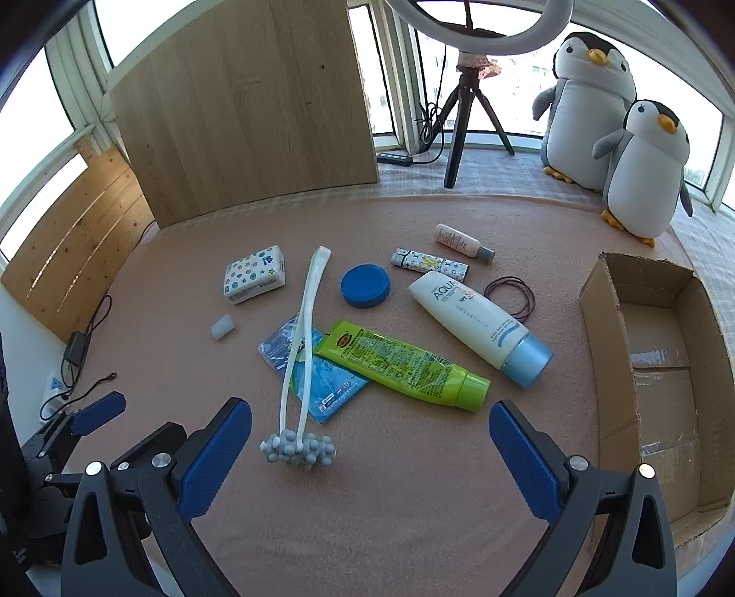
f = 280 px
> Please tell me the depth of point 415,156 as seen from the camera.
In this image, the depth of point 415,156 is roughly 44.8 cm.
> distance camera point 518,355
The camera sees point 518,355 at a depth of 19.7 cm.
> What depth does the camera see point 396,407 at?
Measured from the camera, point 396,407 is 22.4 cm away.
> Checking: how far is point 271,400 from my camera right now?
Relative to the camera, point 271,400 sits at a depth of 24.7 cm.
